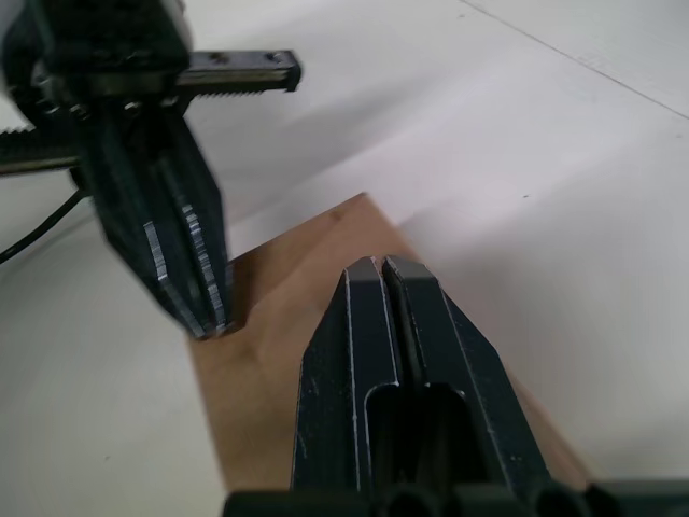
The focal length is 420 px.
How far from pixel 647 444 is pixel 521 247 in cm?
7.4

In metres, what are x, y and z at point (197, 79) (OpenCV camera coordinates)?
(-0.051, -0.061, 0.145)

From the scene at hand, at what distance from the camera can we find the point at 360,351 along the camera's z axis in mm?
65

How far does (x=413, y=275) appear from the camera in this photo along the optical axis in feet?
0.265

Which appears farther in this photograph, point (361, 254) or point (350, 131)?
point (350, 131)

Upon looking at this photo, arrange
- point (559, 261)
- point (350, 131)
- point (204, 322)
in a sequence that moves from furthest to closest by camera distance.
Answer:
1. point (350, 131)
2. point (559, 261)
3. point (204, 322)

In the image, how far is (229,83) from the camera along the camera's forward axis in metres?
0.154

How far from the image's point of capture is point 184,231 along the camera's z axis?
120 millimetres

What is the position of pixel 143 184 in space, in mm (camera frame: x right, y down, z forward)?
(-57, -20, 119)

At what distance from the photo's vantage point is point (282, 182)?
8.83 inches

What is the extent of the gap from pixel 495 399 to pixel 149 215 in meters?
0.097

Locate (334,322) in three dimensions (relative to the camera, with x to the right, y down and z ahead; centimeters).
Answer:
(-0.2, 1.1, 7.2)

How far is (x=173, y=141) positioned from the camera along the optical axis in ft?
0.440

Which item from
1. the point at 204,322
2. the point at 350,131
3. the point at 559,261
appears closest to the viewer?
the point at 204,322

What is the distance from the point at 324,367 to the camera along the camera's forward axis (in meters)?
0.065

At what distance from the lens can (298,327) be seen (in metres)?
0.115

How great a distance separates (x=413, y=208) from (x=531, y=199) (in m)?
0.049

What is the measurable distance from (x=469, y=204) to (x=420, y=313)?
12.1cm

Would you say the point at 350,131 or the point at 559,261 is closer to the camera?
the point at 559,261

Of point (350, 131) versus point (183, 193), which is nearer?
point (183, 193)

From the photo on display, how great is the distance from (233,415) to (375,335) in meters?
0.056

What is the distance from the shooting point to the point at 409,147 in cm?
21.0
